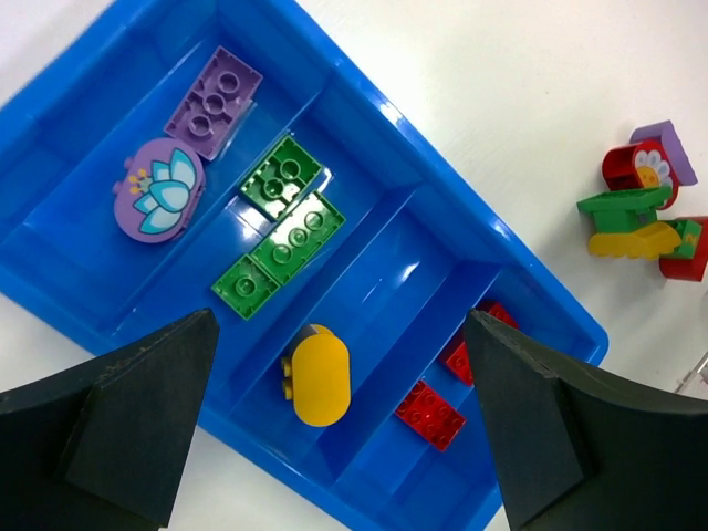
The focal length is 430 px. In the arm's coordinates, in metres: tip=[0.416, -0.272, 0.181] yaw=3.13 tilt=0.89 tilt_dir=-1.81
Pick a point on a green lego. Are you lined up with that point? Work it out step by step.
Green lego: pixel (245, 287)
Going straight down, the gripper lands at: (285, 289)
Error right in the image ~ -0.028 m
Error up in the image ~ 0.003 m
Image right, in the arm's axes = (cos(yaw), sin(yaw)) = (cos(3.13), sin(3.13)) = (-1.000, 0.012)
Image up, in the arm's axes = (-sin(yaw), cos(yaw)) = (-0.012, -1.000)
Move = error right * image right + error up * image up = -0.028 * (-1.000, 0.012) + 0.003 * (-0.012, -1.000) = (0.028, -0.003) m
Goal = tip + move = (0.416, -0.272) + (0.028, -0.003) = (0.444, -0.275) m
Length of the move = sqrt(0.028**2 + (-0.003)**2) = 0.028 m
Lined up (within 0.02 m)? 0.028 >= 0.02, so no
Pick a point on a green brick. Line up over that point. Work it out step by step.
Green brick: pixel (283, 253)
Going straight down, the gripper lands at: (285, 289)
Error right in the image ~ -0.002 m
Error up in the image ~ 0.025 m
Image right, in the arm's axes = (cos(yaw), sin(yaw)) = (cos(3.13), sin(3.13)) = (-1.000, 0.012)
Image up, in the arm's axes = (-sin(yaw), cos(yaw)) = (-0.012, -1.000)
Move = error right * image right + error up * image up = -0.002 * (-1.000, 0.012) + 0.025 * (-0.012, -1.000) = (0.002, -0.025) m
Goal = tip + move = (0.416, -0.272) + (0.002, -0.025) = (0.418, -0.297) m
Length of the move = sqrt(0.002**2 + (-0.025)**2) = 0.025 m
Lined up before the move (within 0.02 m)? 0.025 >= 0.02, so no
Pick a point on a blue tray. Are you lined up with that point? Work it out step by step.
Blue tray: pixel (422, 249)
Going straight down, the gripper lands at: (285, 289)
Error right in the image ~ 0.106 m
Error up in the image ~ 0.028 m
Image right, in the arm's axes = (cos(yaw), sin(yaw)) = (cos(3.13), sin(3.13)) = (-1.000, 0.012)
Image up, in the arm's axes = (-sin(yaw), cos(yaw)) = (-0.012, -1.000)
Move = error right * image right + error up * image up = 0.106 * (-1.000, 0.012) + 0.028 * (-0.012, -1.000) = (-0.106, -0.027) m
Goal = tip + move = (0.416, -0.272) + (-0.106, -0.027) = (0.310, -0.299) m
Length of the move = sqrt((-0.106)**2 + (-0.027)**2) = 0.109 m
Lined up (within 0.02 m)? 0.109 >= 0.02, so no
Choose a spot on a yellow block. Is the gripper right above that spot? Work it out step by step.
Yellow block: pixel (655, 240)
Going straight down, the gripper lands at: (285, 289)
Error right in the image ~ 0.281 m
Error up in the image ~ 0.033 m
Image right, in the arm's axes = (cos(yaw), sin(yaw)) = (cos(3.13), sin(3.13)) = (-1.000, 0.012)
Image up, in the arm's axes = (-sin(yaw), cos(yaw)) = (-0.012, -1.000)
Move = error right * image right + error up * image up = 0.281 * (-1.000, 0.012) + 0.033 * (-0.012, -1.000) = (-0.281, -0.030) m
Goal = tip + move = (0.416, -0.272) + (-0.281, -0.030) = (0.135, -0.302) m
Length of the move = sqrt((-0.281)**2 + (-0.030)**2) = 0.283 m
Lined up (within 0.02 m)? 0.283 >= 0.02, so no
